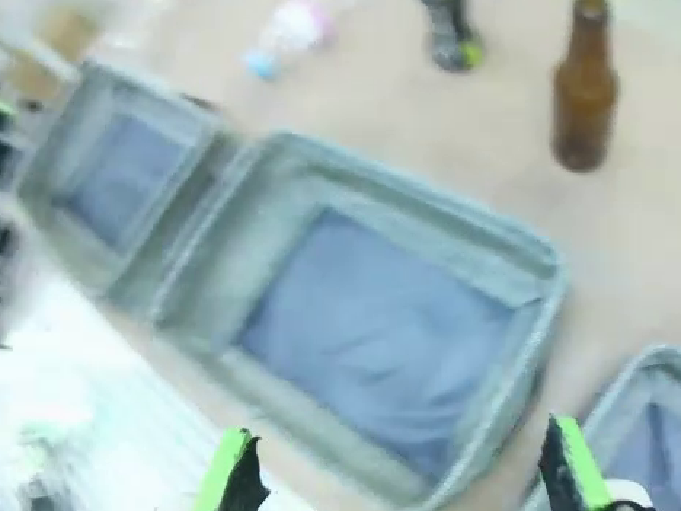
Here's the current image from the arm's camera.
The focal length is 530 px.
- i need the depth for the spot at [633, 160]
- around 431 mm
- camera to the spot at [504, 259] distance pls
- around 417 mm
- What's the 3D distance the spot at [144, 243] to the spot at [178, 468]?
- around 336 mm
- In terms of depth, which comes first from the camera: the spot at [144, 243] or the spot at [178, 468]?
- the spot at [144, 243]
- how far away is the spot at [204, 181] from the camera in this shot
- around 529 mm
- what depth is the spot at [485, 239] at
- around 403 mm
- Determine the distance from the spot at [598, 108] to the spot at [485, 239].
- around 135 mm
